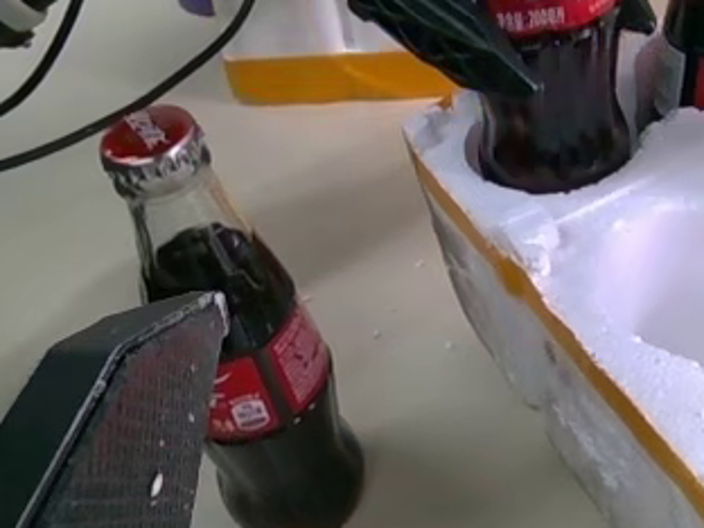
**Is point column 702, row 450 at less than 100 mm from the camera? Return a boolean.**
False

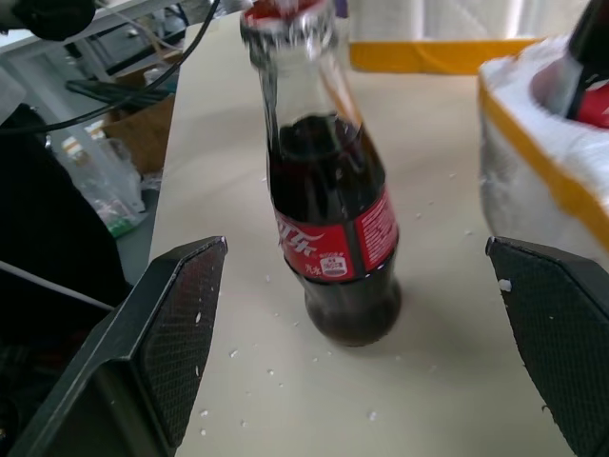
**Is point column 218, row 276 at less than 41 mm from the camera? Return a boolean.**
False

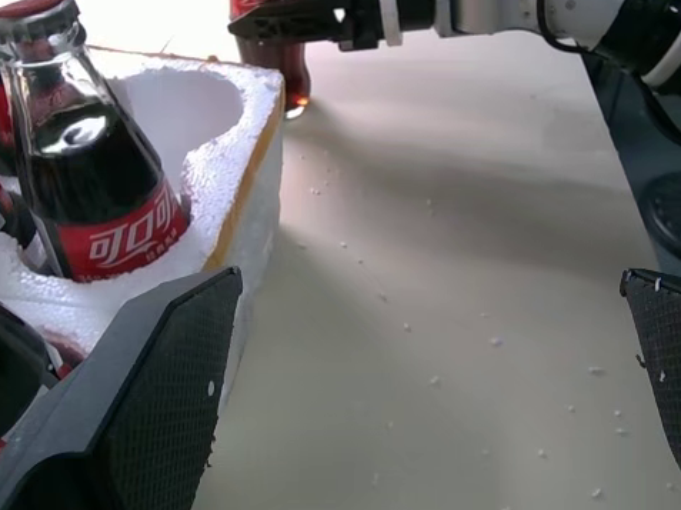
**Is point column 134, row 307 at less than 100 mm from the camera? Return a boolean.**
True

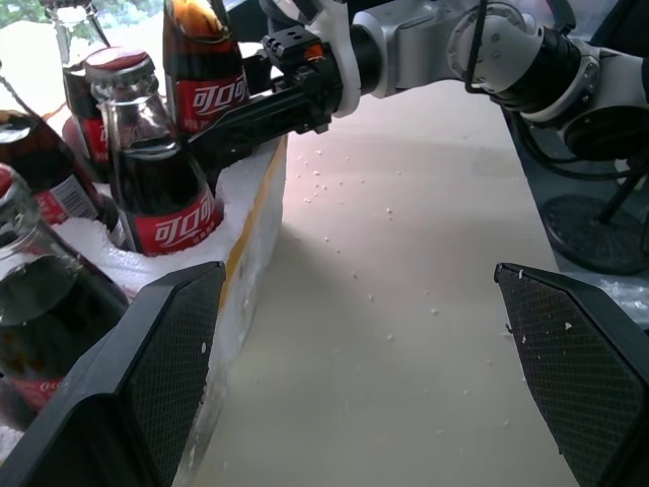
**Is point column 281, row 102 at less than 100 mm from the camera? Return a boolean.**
False

